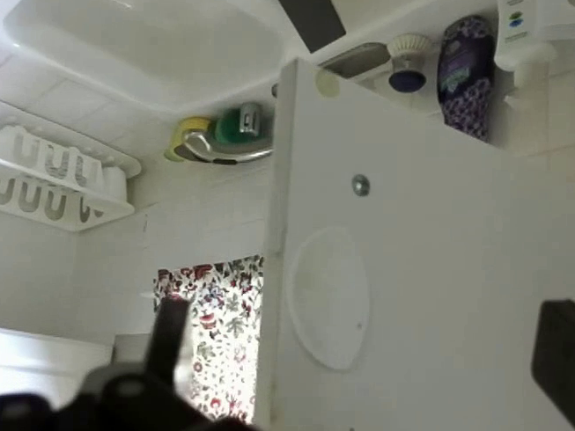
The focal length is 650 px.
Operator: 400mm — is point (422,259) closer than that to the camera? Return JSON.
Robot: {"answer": true}
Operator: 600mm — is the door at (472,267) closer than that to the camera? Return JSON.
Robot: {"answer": true}
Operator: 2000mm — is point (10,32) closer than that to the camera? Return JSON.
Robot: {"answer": true}
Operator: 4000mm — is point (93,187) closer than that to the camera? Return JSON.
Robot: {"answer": true}
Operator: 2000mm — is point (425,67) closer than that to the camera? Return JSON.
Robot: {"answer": true}
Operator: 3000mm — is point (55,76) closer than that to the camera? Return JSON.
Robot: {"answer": true}
